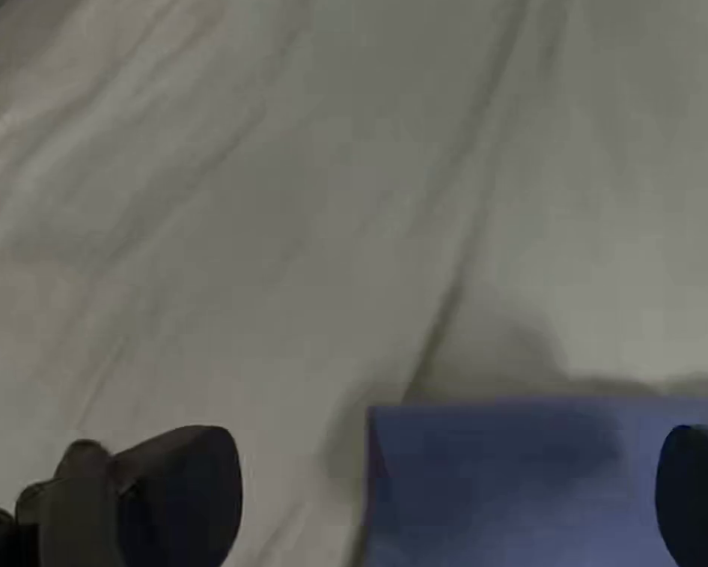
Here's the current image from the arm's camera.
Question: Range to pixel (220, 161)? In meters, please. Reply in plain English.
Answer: It's roughly 0.173 m from the lens.

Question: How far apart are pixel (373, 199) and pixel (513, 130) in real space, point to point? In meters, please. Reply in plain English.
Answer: My estimate is 0.072 m.

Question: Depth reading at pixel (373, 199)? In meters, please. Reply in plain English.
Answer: Its depth is about 0.160 m.

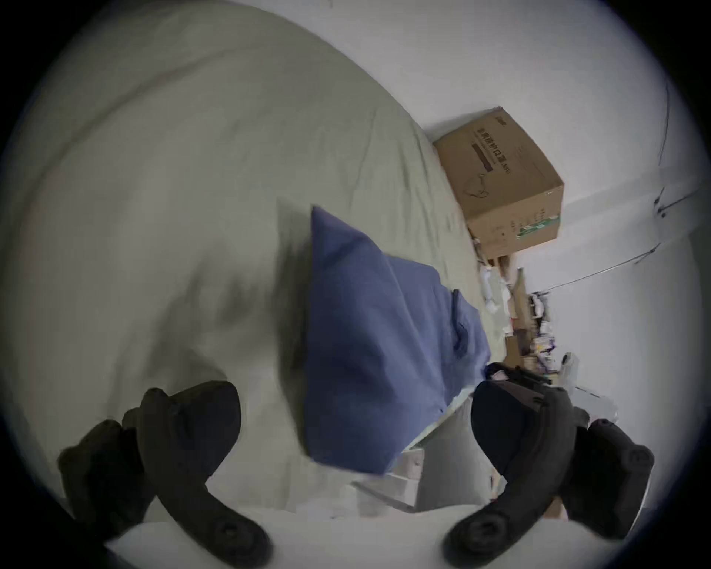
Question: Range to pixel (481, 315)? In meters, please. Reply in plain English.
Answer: It's roughly 0.556 m from the lens.

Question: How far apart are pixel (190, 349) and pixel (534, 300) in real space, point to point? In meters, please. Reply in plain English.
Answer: My estimate is 2.858 m.

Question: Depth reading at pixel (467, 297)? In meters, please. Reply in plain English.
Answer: Its depth is about 0.451 m.

